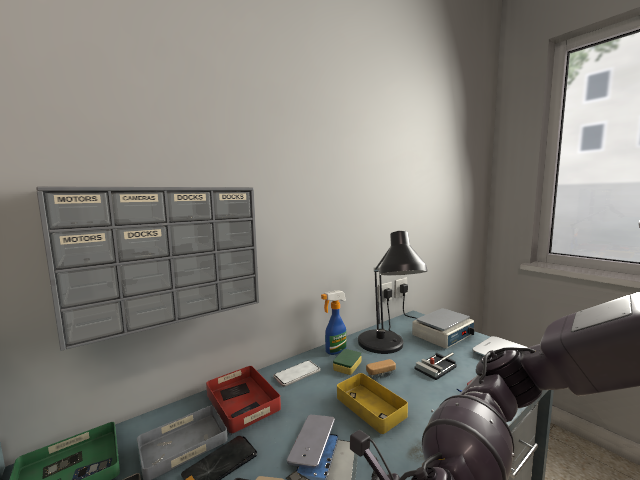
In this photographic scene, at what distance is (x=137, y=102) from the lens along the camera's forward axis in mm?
720

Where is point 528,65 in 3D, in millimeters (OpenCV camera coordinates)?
(1119, -937, 1617)

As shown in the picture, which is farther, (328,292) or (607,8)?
(607,8)

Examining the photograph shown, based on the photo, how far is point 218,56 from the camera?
2.686 ft

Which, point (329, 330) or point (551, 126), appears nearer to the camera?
point (329, 330)

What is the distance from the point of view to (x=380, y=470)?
44.9 cm

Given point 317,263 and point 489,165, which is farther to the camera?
point 489,165

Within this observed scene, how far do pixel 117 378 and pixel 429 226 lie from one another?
4.421 feet

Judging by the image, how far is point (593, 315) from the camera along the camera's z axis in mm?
555

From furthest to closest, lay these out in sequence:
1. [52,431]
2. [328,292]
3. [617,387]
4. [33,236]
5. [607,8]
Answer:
[607,8]
[328,292]
[52,431]
[33,236]
[617,387]

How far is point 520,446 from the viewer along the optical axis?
947 millimetres

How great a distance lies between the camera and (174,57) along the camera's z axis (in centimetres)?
75.7

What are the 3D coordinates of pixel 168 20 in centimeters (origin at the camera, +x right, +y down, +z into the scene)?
(-37.2, -53.9, 74.1)

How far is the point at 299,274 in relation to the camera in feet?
3.457

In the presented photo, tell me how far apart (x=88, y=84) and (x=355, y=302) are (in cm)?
105.6

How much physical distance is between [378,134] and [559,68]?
1.184 metres

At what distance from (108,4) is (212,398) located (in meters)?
0.975

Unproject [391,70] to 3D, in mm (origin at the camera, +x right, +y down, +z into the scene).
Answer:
(290, -686, 1220)

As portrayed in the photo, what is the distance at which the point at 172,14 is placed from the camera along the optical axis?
0.744 metres

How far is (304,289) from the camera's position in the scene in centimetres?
107.3

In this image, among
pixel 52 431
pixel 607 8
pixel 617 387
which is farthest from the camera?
pixel 607 8

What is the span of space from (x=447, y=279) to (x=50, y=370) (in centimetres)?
162.4

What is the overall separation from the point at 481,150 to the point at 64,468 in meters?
2.069
